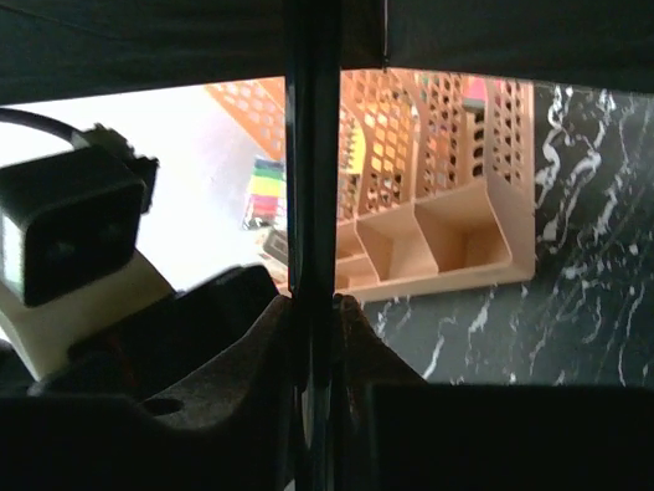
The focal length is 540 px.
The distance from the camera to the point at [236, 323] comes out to 21.0 centimetres.
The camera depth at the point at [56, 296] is 19.7 centimetres.
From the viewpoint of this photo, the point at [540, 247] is 51.1 centimetres away.
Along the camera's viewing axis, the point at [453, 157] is 61.6 centimetres out.
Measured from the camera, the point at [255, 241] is 65.5 centimetres away.
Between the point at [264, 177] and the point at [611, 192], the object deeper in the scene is the point at [264, 177].
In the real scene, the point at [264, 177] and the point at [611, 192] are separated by 41.6 centimetres, point to point.
